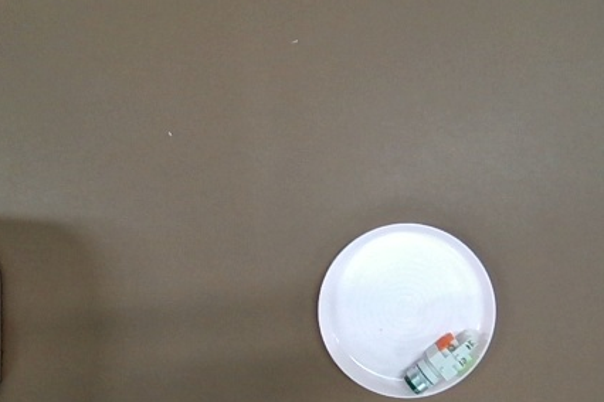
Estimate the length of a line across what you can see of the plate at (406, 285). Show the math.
True size: about 18.5 cm
Edge pixels: (318, 311), (495, 311)
Size in pixels = 495 - 318 = 177 px
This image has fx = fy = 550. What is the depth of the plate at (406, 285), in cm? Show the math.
Depth = focal length * true size / size in pixels = 550 * 18.5 / 177 = 57.5 cm
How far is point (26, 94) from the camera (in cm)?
60.1
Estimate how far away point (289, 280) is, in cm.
59.5
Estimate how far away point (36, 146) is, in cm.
60.4
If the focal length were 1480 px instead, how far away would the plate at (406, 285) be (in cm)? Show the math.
Depth = focal length * true size / size in pixels = 1480 * 18.5 / 177 = 154.7 cm
